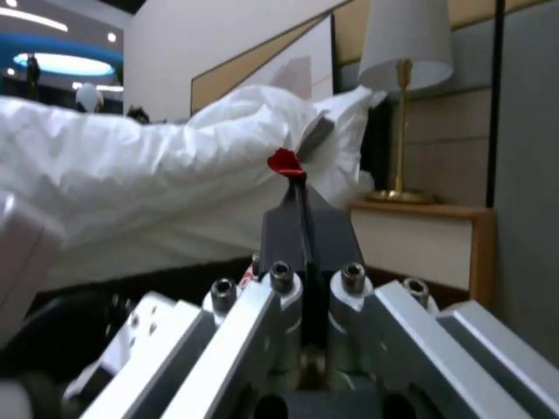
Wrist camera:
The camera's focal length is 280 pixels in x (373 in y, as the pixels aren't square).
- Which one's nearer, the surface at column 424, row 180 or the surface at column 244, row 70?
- the surface at column 424, row 180
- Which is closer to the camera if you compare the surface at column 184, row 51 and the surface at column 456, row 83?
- the surface at column 456, row 83
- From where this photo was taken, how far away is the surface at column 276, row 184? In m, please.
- 0.793 m
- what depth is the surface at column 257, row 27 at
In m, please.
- 1.832 m
